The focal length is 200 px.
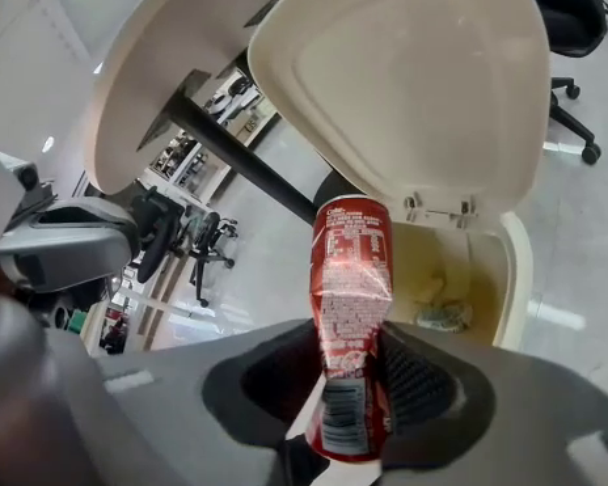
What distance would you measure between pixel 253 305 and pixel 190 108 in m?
1.035

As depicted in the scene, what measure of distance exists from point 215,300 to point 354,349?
161.2cm

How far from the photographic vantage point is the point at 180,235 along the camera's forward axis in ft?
4.873

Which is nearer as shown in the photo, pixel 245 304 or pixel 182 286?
pixel 245 304

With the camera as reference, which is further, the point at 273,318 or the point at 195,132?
the point at 273,318

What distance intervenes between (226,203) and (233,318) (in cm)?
133.0

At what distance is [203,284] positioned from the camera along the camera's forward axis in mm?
1728

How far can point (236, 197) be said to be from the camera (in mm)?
2028

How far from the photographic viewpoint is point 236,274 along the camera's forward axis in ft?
4.659

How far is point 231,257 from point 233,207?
0.615m

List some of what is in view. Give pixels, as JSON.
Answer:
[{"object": "dented red drink can", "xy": [350, 290]}]

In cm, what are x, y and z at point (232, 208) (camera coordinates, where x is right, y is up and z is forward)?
(-71.5, 32.7, 195.7)

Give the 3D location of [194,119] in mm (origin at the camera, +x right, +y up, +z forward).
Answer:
(-275, 282, 411)

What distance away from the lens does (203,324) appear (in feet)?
4.897

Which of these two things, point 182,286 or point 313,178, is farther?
point 182,286

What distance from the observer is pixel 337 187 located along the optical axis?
2.912ft

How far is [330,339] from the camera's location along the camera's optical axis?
9.2 cm

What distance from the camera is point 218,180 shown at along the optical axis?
8.210 ft
